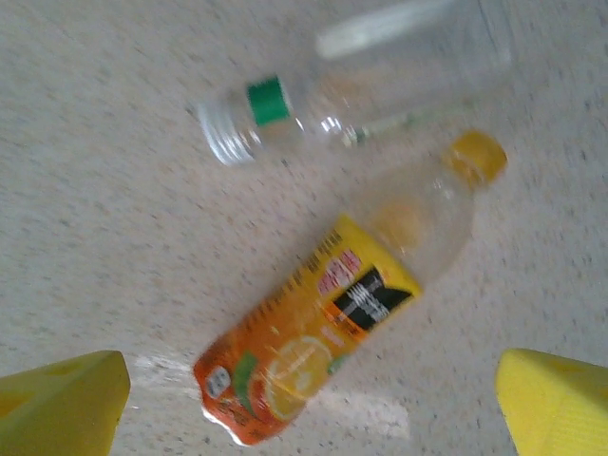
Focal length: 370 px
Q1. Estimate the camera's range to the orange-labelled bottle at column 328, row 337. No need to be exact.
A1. The camera is 19 cm from the orange-labelled bottle at column 328, row 337.

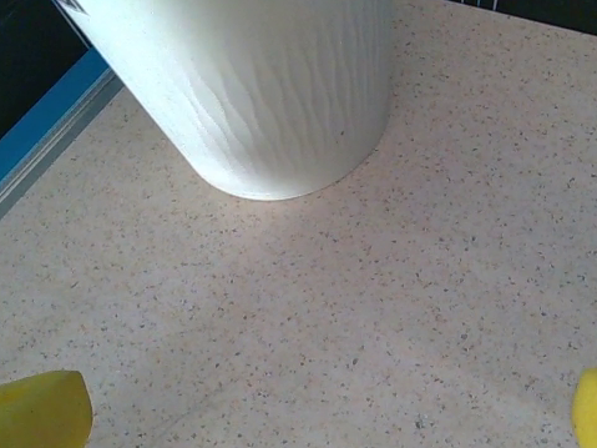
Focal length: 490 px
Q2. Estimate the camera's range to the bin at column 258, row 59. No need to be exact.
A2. The camera is 31 cm from the bin at column 258, row 59.

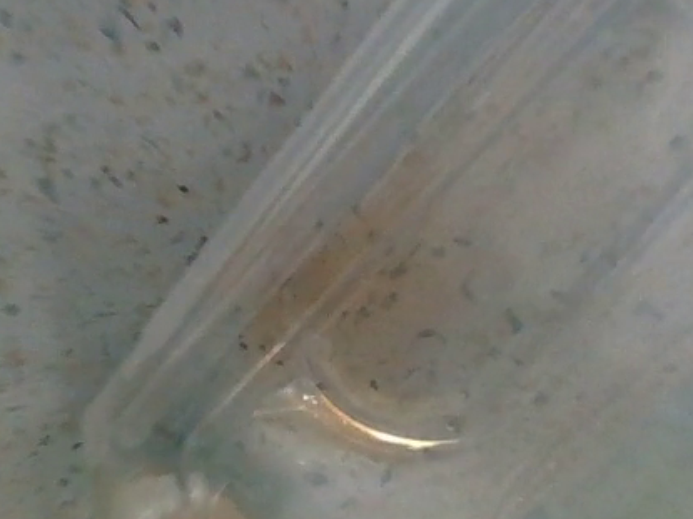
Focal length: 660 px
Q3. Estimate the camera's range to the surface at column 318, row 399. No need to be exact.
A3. The camera is 11 cm from the surface at column 318, row 399.

